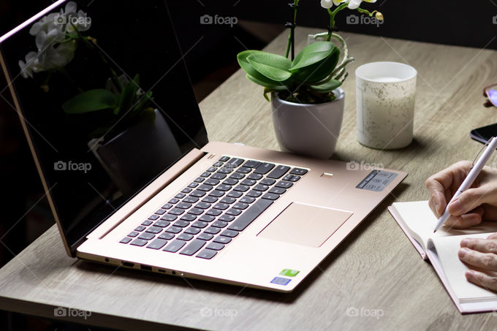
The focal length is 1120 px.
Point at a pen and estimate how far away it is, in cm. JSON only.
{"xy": [471, 177], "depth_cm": 114.4}
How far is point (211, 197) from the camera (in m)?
1.17
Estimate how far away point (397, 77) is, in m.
1.30
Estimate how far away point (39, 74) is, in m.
1.06
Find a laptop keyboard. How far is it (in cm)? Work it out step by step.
Pixel: (214, 207)
Edges: (122, 242), (303, 168)
Apparent size = √((303 − 122)² + (242 − 168)²) = 196 px
Physical size ≈ 20.1 cm
Depth = focal length × physical size / apparent size = 1120 × 20.1 / 196 = 114.9 cm
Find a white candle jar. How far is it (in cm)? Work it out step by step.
Pixel: (385, 104)
Edges: (384, 149), (386, 62)
Apparent size = √((386 − 384)² + (149 − 62)²) = 87 px
Physical size ≈ 9.9 cm
Depth = focal length × physical size / apparent size = 1120 × 9.9 / 87 = 127.4 cm
